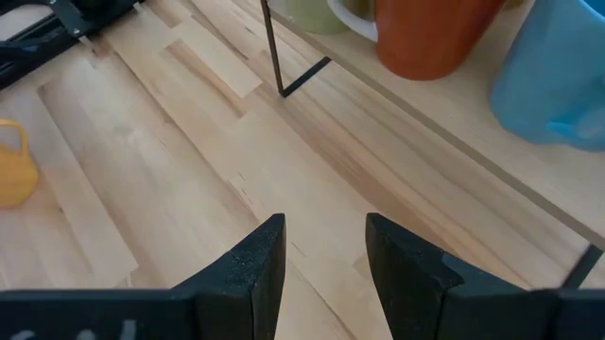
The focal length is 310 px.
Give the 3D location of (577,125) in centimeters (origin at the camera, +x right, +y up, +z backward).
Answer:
(15.4, 2.7, -16.8)

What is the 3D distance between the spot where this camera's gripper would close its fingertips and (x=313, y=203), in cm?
26.0

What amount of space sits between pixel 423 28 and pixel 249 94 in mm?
291

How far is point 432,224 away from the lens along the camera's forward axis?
34.4cm

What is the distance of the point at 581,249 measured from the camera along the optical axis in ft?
1.040

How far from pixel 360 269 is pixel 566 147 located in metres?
0.211

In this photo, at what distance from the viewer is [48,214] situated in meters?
0.401

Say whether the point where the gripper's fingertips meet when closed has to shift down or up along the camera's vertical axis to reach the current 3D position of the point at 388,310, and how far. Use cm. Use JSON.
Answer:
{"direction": "down", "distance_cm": 2.1}

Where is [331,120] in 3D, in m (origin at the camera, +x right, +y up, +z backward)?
(0.042, 0.071, -0.412)

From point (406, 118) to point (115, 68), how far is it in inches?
18.17

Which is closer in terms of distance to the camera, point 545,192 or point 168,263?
point 545,192

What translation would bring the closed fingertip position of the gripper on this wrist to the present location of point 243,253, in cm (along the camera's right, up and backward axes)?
(-2.4, -0.1, 3.5)

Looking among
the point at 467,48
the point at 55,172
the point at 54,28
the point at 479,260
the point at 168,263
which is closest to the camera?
the point at 467,48

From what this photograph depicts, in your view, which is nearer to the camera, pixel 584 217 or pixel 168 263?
pixel 584 217

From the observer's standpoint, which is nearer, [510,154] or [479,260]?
[510,154]

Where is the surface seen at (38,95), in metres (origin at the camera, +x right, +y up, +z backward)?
(-0.424, 0.126, -0.491)

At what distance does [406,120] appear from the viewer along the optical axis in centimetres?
40.0

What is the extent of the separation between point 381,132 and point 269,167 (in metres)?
0.151

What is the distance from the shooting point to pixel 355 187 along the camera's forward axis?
370 mm

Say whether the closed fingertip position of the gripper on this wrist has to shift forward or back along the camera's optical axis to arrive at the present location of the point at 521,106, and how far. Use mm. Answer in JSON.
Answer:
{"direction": "forward", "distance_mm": 88}

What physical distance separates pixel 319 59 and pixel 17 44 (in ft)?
1.630

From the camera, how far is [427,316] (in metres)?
0.065

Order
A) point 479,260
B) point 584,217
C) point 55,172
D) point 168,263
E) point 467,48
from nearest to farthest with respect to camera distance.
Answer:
point 584,217
point 467,48
point 479,260
point 168,263
point 55,172

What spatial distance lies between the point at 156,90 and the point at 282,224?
17.82 inches

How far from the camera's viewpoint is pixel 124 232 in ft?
1.242

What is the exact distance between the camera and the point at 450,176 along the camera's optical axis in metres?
0.364

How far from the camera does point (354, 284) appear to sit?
1.073ft
